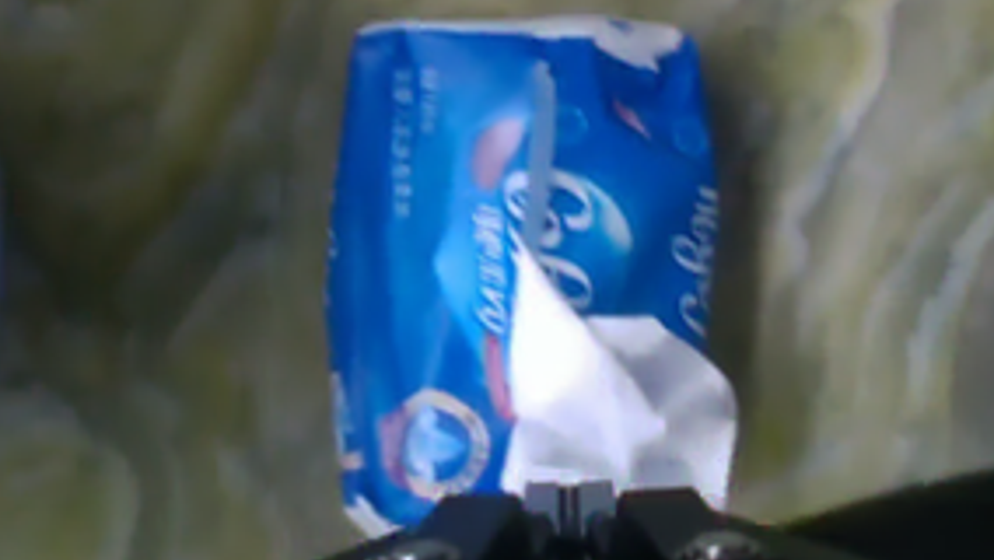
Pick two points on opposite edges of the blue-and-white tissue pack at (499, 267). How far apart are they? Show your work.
Physical span ≈ 10.9 cm
Edges: (327, 281), (711, 252)
Apparent span = √((711 - 327)² + (281 - 252)²) = 385 px
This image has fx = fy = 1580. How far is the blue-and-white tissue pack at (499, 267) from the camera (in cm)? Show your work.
Distance from the camera = focal length × physical span / apparent span = 1580 × 10.9 / 385 = 44.7 cm
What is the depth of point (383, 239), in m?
0.44
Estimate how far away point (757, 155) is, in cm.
47.8
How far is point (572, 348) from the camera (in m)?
0.42
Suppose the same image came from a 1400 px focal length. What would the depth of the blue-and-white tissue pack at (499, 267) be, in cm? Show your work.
Distance from the camera = focal length × physical span / apparent span = 1400 × 10.9 / 385 = 39.6 cm
